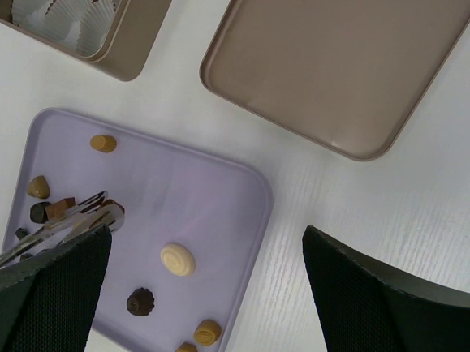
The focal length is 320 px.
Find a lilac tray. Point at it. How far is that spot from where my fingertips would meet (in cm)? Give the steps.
Where the fingertips would meet: pixel (205, 232), depth ≈ 14.9 cm
Lilac tray: pixel (195, 199), depth ≈ 31.3 cm
Forward = object depth - fingertip depth = 31.3 - 14.9 = 16.4 cm
Right of the fingertips ≈ -1.3 cm
Down from the fingertips ≈ -1.3 cm
Straight-line distance = √(forward² + right² + down²) = √(16.4² + (-1.3)² + (-1.3)²) = 16.5 cm
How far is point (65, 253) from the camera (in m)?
0.11
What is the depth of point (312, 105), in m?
0.28
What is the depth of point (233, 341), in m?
0.30
